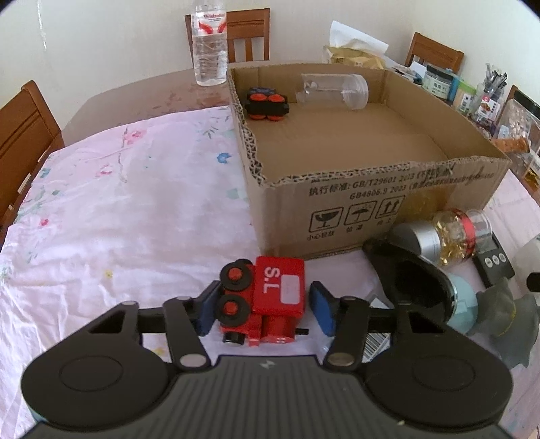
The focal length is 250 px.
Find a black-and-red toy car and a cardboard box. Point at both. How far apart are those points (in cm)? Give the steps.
Black-and-red toy car: at (261, 305), depth ~ 12.7 cm
Cardboard box: at (330, 177), depth ~ 11.9 cm
Gap across the image ~ 7.4 cm
Depth gap = 12.7 - 11.9 = 0.8 cm
Total distance = sqrt(gap across the image**2 + depth gap**2) = sqrt(7.4**2 + 0.8**2) = 7.4 cm
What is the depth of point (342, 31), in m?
0.395
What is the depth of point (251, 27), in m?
0.876
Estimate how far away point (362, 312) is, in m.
0.085
